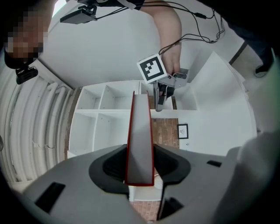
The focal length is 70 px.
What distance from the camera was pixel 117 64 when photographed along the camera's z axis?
70.8 cm

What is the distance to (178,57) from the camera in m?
0.150

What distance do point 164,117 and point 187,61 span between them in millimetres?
699

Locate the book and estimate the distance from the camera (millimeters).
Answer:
(140, 144), 92 millimeters

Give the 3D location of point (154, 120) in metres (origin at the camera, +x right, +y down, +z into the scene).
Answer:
(0.180, 0.097, 0.756)

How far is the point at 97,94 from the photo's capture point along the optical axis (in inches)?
29.94

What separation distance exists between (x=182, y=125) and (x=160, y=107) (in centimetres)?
55.4

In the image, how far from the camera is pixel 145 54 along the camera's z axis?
0.602 metres

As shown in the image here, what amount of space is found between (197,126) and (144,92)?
2.030ft

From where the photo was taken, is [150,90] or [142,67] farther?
[150,90]

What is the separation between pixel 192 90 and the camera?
1.691 feet

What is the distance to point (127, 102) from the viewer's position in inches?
30.58

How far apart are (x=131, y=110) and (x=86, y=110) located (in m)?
0.607

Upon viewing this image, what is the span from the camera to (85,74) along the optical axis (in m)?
0.790

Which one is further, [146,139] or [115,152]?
[146,139]

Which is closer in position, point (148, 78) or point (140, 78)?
point (148, 78)

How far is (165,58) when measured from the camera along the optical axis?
15.4 cm

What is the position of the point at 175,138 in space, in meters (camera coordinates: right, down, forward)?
(0.414, 0.302, 0.678)
